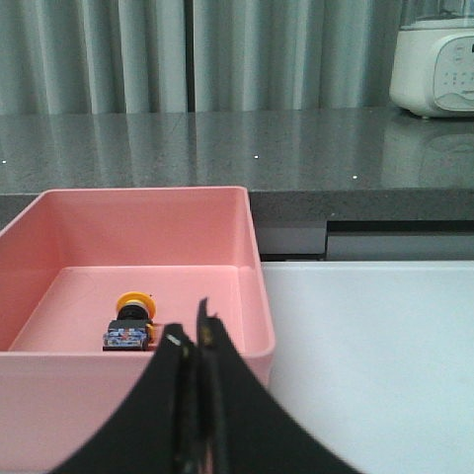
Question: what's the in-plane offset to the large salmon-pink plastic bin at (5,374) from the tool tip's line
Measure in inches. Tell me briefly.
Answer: I'd say 4.3 in to the left and 4.4 in down.

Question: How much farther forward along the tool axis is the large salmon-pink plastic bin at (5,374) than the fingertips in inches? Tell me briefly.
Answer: About 5.5 in, forward only.

